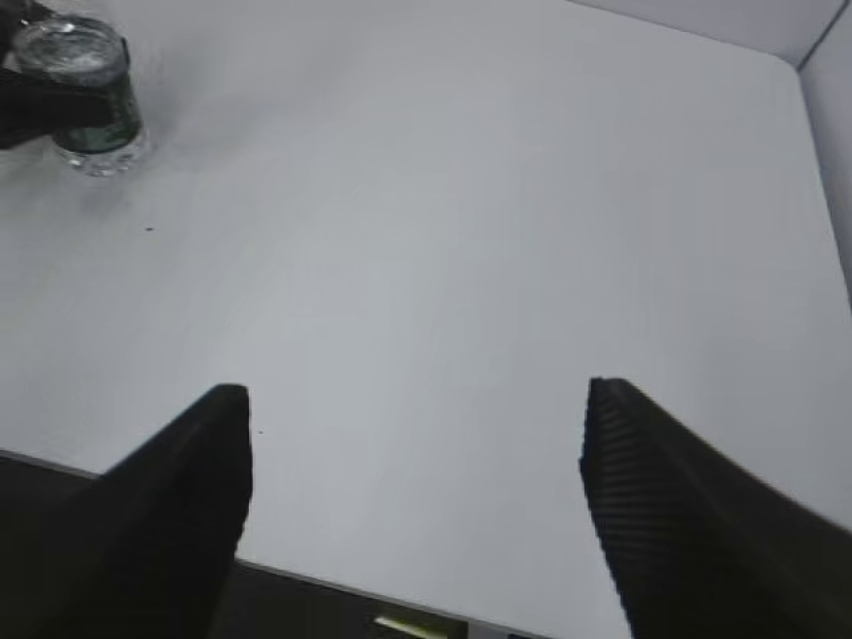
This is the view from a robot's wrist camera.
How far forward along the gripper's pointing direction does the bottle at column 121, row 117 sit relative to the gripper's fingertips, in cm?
34.5 cm ahead.

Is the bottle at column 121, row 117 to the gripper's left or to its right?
Easy: left.

